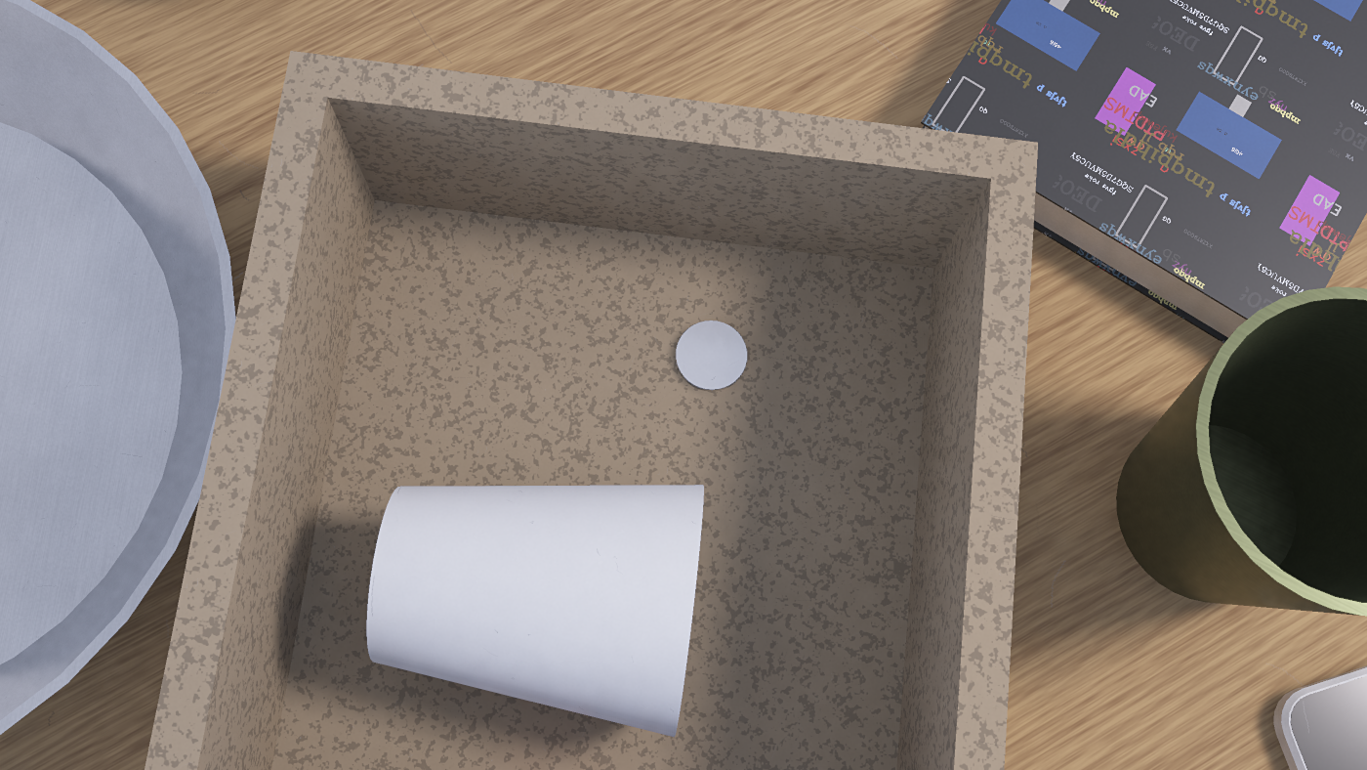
Seen from the camera, the cup at pixel x=543, y=593 lies at a depth of 34.8 cm.
In this image, the depth of the spot at x=483, y=282 is roughly 43.3 cm.
The estimated depth of the coin at pixel x=711, y=356 from the camera is 42.8 cm.
The spot at x=477, y=574 appears at a camera distance of 35.1 cm.
The spot at x=621, y=86 sits 45.5 cm from the camera.
The spot at x=314, y=751 has a depth from the camera of 39.7 cm.
The depth of the spot at x=123, y=377 is 42.0 cm.
Measured from the camera, the spot at x=1029, y=465 is 42.9 cm away.
